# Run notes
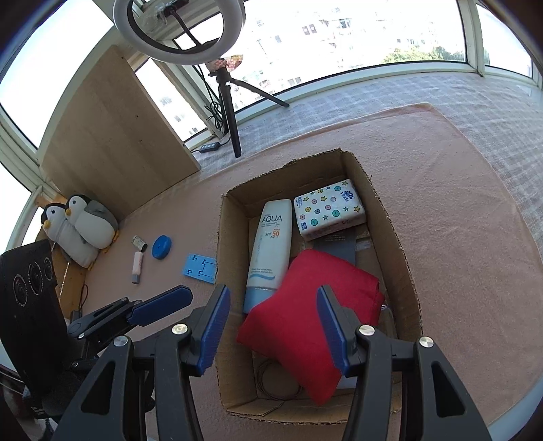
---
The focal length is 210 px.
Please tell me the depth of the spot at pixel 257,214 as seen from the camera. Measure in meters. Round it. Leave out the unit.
0.30
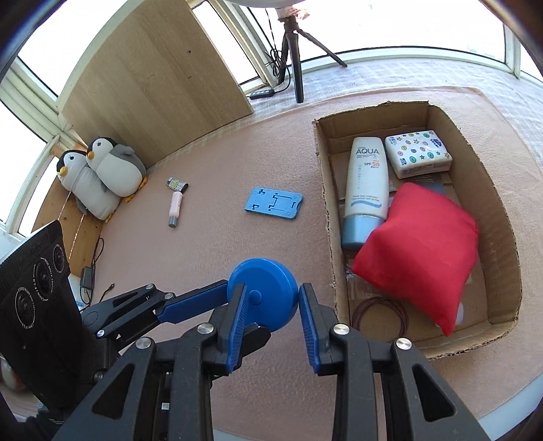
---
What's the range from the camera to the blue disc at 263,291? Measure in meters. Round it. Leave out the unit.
0.11
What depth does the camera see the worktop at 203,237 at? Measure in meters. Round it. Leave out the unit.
0.31
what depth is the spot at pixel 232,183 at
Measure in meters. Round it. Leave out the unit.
0.33
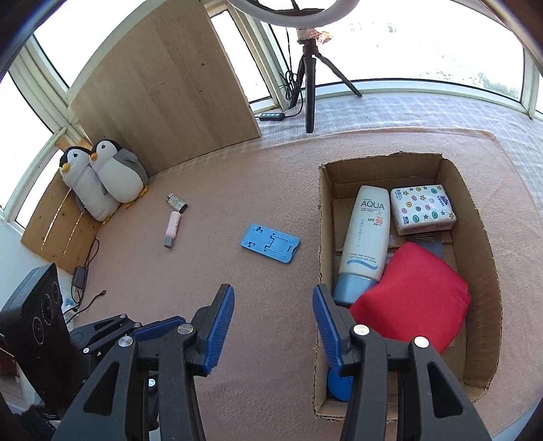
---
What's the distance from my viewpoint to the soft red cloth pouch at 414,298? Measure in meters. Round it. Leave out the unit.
0.14
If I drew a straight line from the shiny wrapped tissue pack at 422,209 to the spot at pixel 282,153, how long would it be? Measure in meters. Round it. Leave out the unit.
0.26
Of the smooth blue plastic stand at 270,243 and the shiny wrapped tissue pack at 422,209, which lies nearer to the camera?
shiny wrapped tissue pack
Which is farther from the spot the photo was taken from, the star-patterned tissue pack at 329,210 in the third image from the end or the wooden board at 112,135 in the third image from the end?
wooden board
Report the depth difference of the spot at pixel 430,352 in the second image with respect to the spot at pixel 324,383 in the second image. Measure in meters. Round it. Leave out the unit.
-0.03
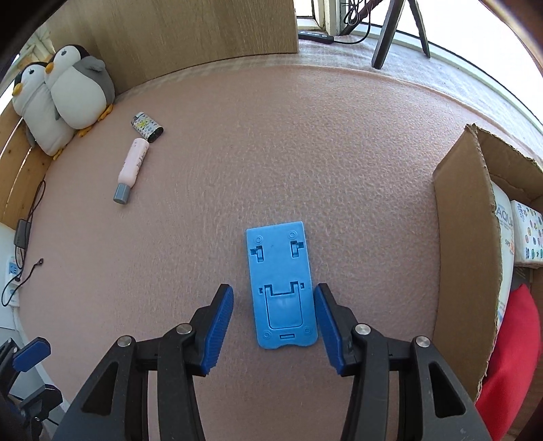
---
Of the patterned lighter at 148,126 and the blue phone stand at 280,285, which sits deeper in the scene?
patterned lighter
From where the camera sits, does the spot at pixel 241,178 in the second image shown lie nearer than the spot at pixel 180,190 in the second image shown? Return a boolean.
true
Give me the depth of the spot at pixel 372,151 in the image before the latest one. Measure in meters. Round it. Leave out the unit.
0.29
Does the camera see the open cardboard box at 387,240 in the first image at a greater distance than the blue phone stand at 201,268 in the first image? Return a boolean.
false
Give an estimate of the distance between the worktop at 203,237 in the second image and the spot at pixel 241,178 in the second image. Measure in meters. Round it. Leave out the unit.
0.11
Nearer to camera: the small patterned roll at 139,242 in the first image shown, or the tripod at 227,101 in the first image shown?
tripod
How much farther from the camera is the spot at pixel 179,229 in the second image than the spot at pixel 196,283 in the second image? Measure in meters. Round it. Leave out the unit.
0.06
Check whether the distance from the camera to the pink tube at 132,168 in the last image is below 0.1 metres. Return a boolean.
false
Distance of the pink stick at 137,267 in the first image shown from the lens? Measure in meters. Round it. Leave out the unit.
0.37
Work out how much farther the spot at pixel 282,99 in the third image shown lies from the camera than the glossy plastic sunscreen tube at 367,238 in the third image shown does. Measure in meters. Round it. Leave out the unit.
0.23
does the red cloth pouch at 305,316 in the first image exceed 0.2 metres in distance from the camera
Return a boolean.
false
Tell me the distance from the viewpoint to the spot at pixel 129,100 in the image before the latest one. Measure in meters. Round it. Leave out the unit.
0.35
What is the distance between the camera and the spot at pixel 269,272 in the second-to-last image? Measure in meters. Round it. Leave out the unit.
0.26
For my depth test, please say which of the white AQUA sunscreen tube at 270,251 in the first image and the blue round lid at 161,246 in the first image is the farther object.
blue round lid
